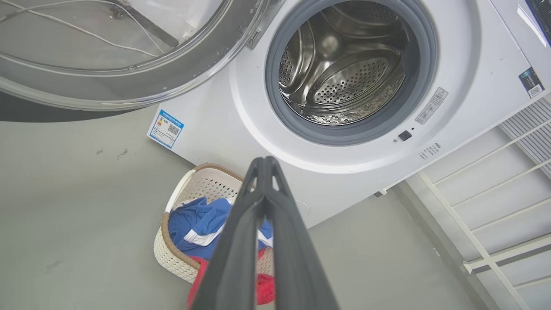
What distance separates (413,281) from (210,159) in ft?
3.88

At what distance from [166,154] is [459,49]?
744 mm

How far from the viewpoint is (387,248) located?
1.08 metres

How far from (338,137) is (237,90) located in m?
0.27

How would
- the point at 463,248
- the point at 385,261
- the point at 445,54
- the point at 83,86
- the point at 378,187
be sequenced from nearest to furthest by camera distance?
the point at 83,86, the point at 445,54, the point at 378,187, the point at 385,261, the point at 463,248

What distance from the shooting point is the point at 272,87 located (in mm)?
475

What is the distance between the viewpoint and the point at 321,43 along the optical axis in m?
0.74

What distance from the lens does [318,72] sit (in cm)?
79.7

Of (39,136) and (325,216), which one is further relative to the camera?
(325,216)

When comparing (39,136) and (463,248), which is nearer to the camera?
(39,136)

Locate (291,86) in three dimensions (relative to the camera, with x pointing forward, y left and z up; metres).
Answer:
(0.842, -0.069, 0.251)

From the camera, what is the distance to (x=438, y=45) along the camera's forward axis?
1.238ft

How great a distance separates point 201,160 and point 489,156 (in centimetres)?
204.0

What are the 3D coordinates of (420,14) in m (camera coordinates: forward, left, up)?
(0.353, -0.256, 0.236)

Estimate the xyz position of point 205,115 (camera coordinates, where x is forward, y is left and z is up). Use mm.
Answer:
(521, 169, 84)

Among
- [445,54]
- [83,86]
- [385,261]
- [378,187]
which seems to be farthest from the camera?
[385,261]

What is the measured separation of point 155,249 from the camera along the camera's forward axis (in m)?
0.42

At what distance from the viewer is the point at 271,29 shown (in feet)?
1.33

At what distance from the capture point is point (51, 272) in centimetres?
34.0

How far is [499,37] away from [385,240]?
105.1 cm

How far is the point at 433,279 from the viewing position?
111.5cm

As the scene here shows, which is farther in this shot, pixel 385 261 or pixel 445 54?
pixel 385 261

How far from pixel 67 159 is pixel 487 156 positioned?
90.38 inches
